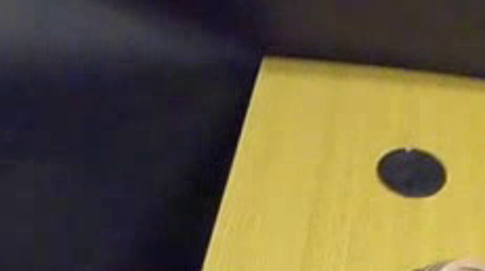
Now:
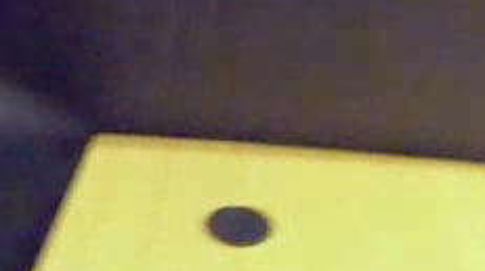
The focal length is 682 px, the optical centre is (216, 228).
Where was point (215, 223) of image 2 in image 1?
[388, 168]
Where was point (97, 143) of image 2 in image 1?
[265, 69]
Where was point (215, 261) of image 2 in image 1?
[389, 211]
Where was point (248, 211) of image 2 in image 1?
[421, 154]
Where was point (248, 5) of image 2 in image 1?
out of view
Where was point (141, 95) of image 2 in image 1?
[310, 23]
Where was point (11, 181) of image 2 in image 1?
[179, 107]
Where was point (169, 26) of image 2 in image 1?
out of view
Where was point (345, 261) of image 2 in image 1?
out of view
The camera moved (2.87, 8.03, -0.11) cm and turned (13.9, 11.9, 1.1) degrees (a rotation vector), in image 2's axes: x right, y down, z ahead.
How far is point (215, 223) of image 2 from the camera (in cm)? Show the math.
Match in image 1: (388, 168)
Lens distortion: too large to triangulate
Depth ≈ 55.2 cm
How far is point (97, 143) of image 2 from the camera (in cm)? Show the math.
Match in image 1: (265, 69)
Lens distortion: too large to triangulate
Depth ≈ 65.4 cm
